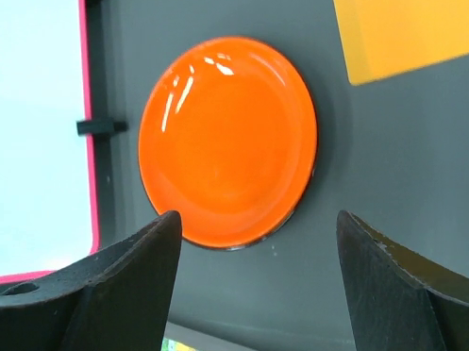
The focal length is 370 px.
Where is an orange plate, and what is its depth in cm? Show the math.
Pixel: (227, 141)
Edge pixels: (228, 37), (228, 247)
Size in pixels = 247 - 37 = 210 px
Actual size: about 15.1 cm
Distance = focal length * actual size / size in pixels = 370 * 15.1 / 210 = 26.6 cm
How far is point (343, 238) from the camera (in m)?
0.139
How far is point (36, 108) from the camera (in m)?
0.321
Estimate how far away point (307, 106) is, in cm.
23.9
